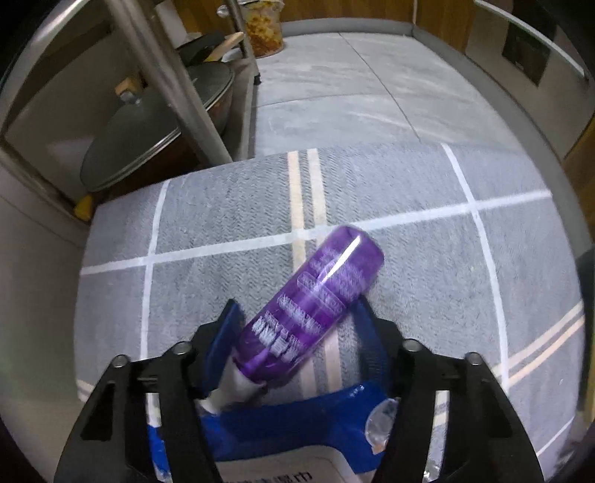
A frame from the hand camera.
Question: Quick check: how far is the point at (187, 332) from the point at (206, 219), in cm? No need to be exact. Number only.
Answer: 8

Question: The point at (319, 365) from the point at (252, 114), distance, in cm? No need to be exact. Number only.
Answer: 63

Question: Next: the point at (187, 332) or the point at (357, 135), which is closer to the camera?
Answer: point at (187, 332)

